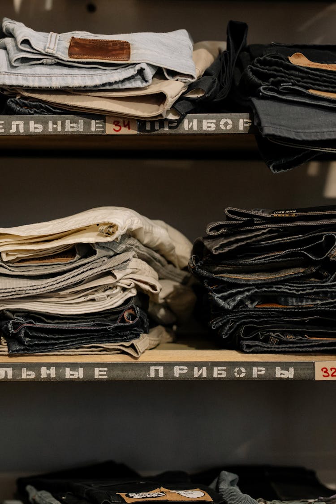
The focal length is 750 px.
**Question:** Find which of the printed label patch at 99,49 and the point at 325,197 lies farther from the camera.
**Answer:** The point at 325,197 lies farther out.

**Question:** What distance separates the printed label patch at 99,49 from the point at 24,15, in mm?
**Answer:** That's roughly 329 mm.

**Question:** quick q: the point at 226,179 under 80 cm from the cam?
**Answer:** no

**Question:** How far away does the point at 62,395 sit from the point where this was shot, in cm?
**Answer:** Somewhere near 125.8 cm.

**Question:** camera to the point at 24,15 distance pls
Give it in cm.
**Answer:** Roughly 123.1 cm from the viewpoint.

